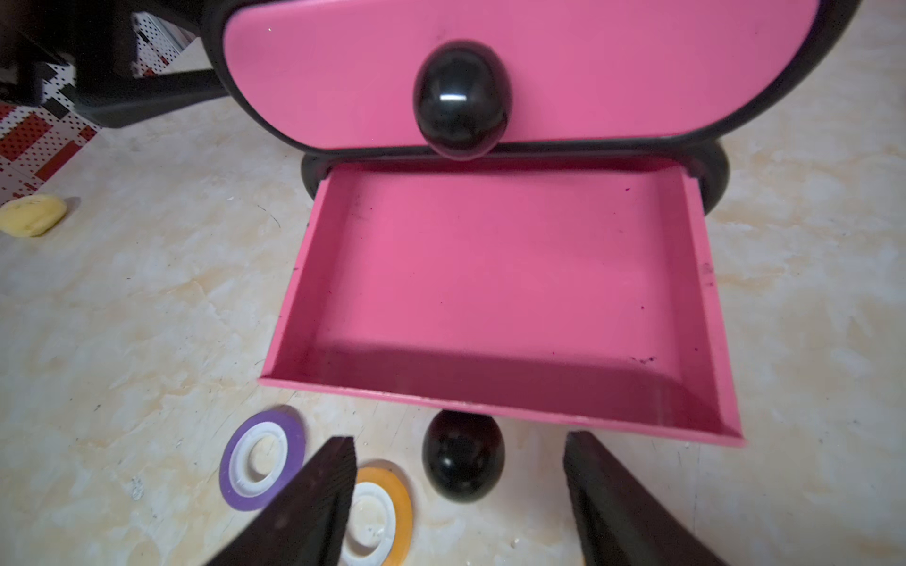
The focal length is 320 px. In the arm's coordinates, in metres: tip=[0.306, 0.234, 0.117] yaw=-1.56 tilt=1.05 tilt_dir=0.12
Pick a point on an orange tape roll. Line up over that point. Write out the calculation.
Orange tape roll: at (378, 515)
Going straight down, the gripper lands at: (466, 464)
Offset right in the image ≈ -0.067 m
Offset up in the image ≈ -0.017 m
Image right, in the arm's axes = (cos(yaw), sin(yaw)) = (cos(-1.56), sin(-1.56)) = (0.011, -1.000)
Image up, in the arm's axes = (-sin(yaw), cos(yaw)) = (1.000, 0.011)
Move = offset right * image right + offset up * image up = -0.067 * (0.011, -1.000) + (-0.017) * (1.000, 0.011) = (-0.018, 0.067) m
Target = tip + move = (0.306, 0.234) + (-0.018, 0.067) = (0.288, 0.301) m
Distance to move = sqrt((-0.018)^2 + 0.067^2) = 0.069 m
Lined up already (within 0.02 m)? 0.069 >= 0.02, so no
